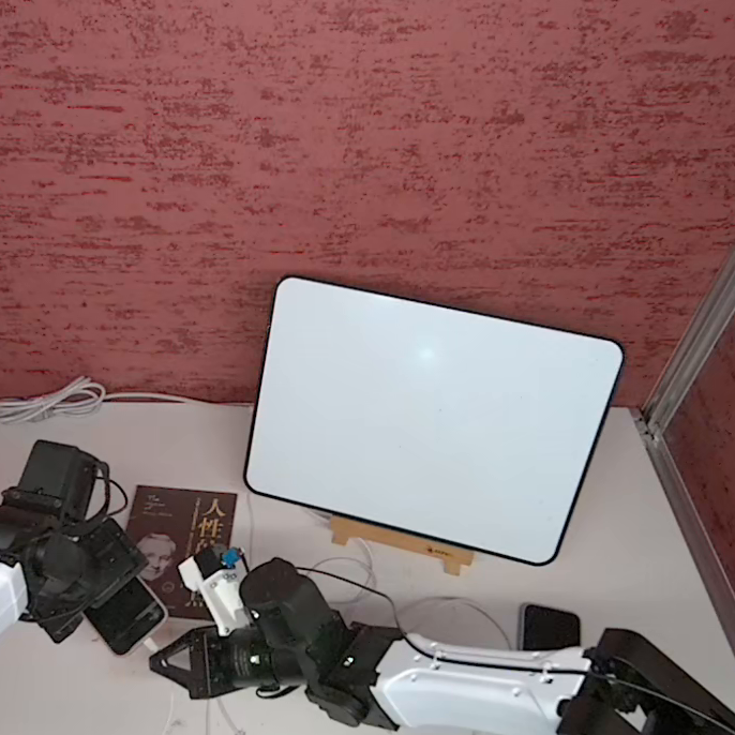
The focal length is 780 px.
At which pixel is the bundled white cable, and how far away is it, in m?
(76, 396), 1.218 m
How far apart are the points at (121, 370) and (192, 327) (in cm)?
14.1
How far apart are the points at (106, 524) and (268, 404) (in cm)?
31.4
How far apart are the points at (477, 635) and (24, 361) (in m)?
0.776
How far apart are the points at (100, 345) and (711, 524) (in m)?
0.946
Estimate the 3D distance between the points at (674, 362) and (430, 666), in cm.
82.8
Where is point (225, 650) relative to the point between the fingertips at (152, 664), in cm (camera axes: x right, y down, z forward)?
8.0, -3.1, -7.2
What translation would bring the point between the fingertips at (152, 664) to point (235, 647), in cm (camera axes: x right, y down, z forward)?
8.9, -3.4, -7.4
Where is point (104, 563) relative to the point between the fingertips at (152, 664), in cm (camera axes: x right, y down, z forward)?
-3.8, -11.5, -6.8
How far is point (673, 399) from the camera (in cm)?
123.7
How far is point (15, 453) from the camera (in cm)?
118.6
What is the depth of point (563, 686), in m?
0.514
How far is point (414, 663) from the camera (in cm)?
61.8
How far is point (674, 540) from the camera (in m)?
1.101
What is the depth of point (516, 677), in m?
0.550
